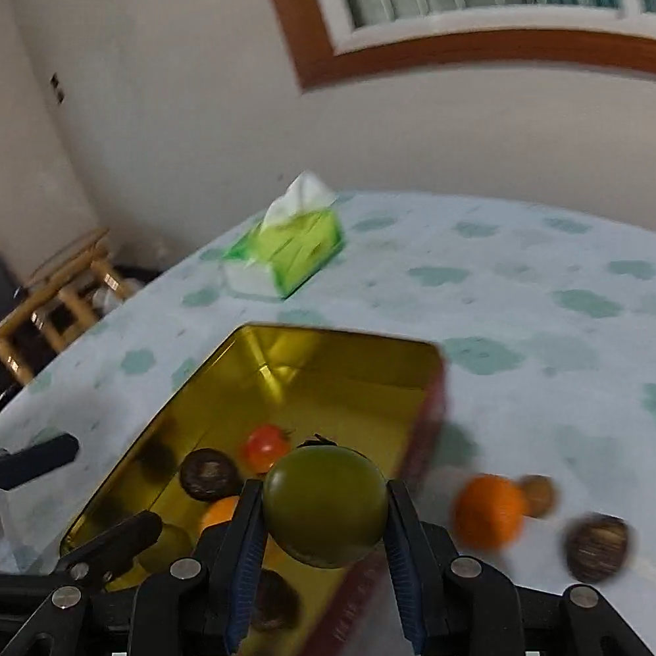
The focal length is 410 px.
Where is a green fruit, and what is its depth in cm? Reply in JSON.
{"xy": [324, 494], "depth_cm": 9.9}
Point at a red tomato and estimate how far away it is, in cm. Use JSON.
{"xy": [269, 441], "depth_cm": 26.0}
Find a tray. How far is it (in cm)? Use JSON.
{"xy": [372, 393], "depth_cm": 30.0}
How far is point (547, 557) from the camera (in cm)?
18.0
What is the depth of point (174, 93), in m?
1.048
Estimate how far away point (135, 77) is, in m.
1.089
